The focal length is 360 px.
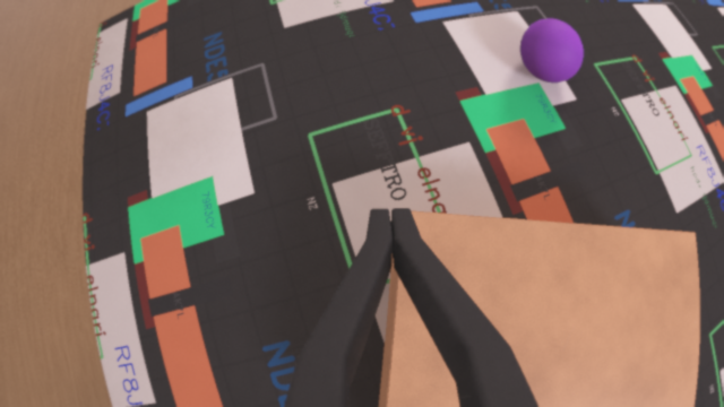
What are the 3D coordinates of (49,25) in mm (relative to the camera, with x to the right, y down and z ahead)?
(-1874, -1068, 1420)

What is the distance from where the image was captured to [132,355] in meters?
0.26

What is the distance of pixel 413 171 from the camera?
0.31 metres

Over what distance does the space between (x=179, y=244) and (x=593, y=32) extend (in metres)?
0.53

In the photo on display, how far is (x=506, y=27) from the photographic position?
361 mm

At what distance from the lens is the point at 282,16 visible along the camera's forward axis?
37.1cm

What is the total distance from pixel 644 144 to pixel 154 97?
21.41 inches

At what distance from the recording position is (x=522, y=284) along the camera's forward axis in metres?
0.19

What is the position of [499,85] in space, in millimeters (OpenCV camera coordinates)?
(138, -119, 336)

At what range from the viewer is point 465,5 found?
1.221 feet

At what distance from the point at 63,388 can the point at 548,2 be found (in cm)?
165.2

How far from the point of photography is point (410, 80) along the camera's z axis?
33.8 cm

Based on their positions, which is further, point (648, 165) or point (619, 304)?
point (648, 165)

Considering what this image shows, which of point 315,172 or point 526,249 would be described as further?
point 315,172

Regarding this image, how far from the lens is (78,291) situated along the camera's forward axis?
96.8cm

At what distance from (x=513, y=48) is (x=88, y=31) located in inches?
78.48
